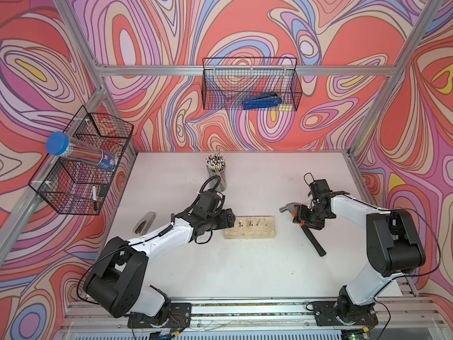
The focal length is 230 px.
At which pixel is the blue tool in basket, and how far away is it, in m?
(255, 101), 0.834 m
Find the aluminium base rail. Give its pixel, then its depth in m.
(213, 326), 0.735 m
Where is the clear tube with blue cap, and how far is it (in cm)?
(60, 143), 62.6 cm
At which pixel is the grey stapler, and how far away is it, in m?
(142, 225), 0.934 m
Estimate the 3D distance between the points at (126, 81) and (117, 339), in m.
0.941
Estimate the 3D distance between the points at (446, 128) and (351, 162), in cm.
52.1
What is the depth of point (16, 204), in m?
0.589
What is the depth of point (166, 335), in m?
0.715
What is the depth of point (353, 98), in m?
1.033
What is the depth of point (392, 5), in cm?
77.0
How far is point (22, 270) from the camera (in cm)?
60.5
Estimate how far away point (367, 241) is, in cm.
52.6
